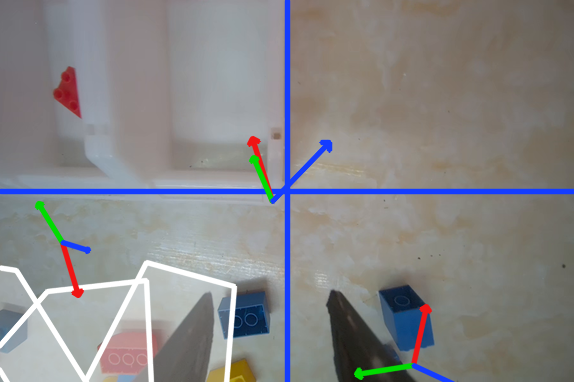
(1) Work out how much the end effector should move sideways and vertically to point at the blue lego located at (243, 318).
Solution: 26 mm left, then 127 mm down
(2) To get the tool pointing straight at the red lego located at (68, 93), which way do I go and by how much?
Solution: 178 mm left, then 69 mm up
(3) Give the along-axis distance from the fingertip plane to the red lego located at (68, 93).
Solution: 145 mm
